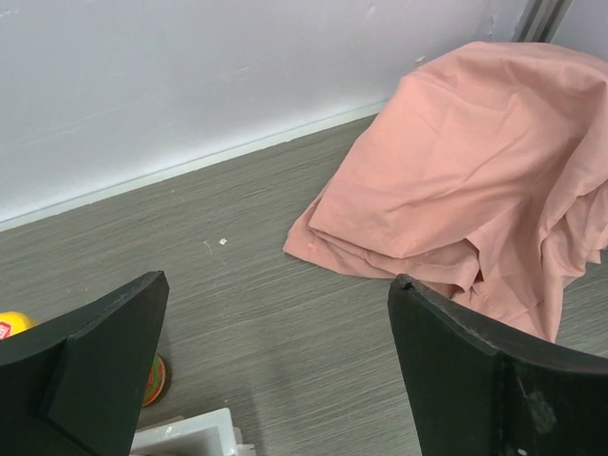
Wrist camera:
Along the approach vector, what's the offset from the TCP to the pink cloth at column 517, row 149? 20.5 centimetres
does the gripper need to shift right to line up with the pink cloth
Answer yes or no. yes
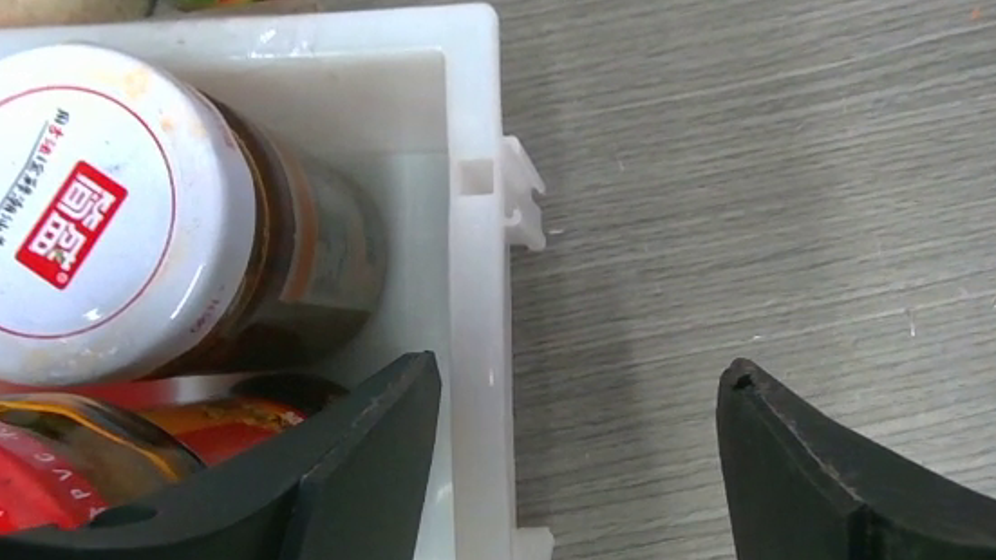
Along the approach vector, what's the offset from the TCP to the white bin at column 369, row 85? 6.1 centimetres
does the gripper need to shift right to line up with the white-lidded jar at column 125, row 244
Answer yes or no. no
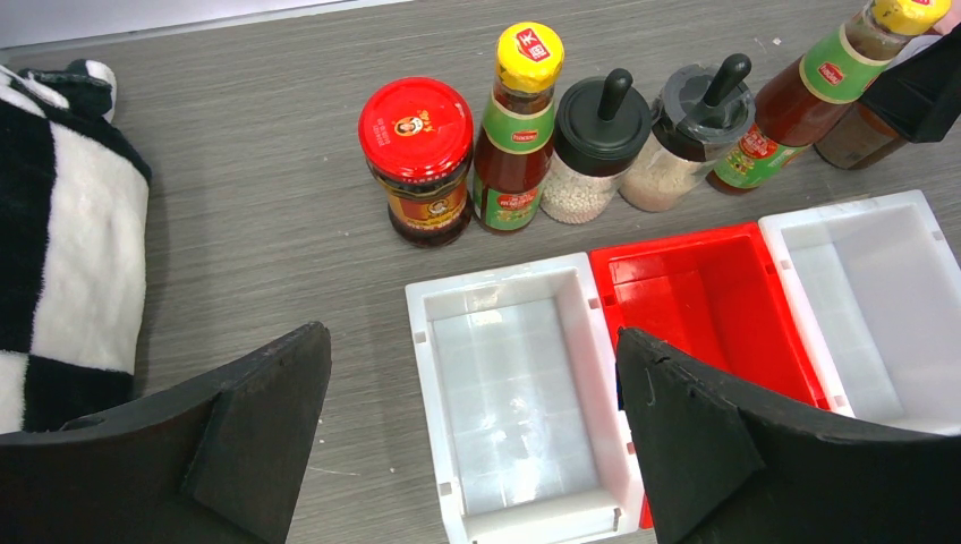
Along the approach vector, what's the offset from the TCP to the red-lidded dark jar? 15.9 centimetres
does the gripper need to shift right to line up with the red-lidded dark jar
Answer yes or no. no
